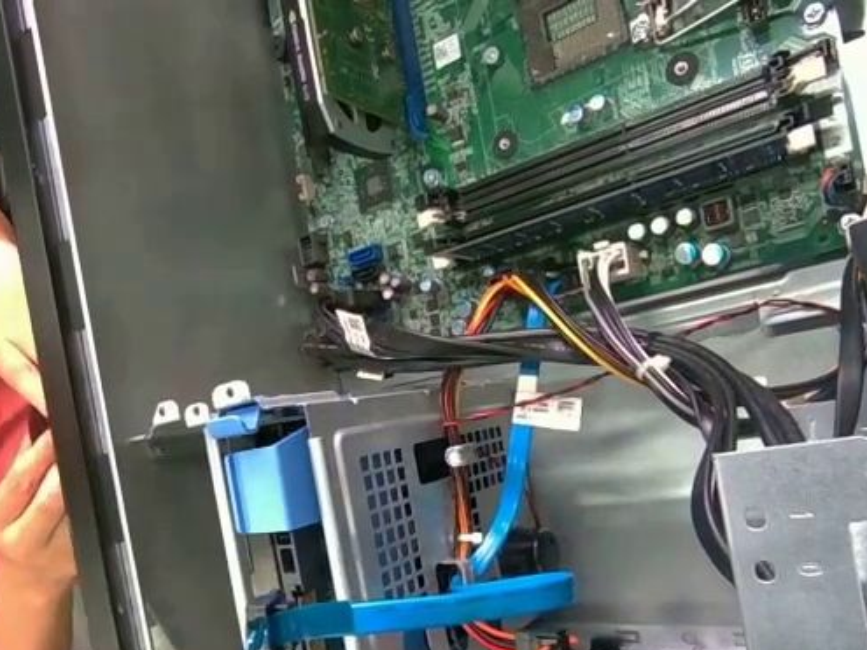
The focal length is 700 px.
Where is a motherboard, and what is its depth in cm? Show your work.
Location: (479, 139)
Edges: (296, 167), (860, 167)
Size in pixels = 860 − 296 = 564 px
Real size ≈ 25.9 cm
Distance from the camera = focal length × real size / size in pixels = 700 × 25.9 / 564 = 32.1 cm
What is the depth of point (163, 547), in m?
0.276
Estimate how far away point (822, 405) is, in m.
0.197
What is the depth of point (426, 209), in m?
0.313
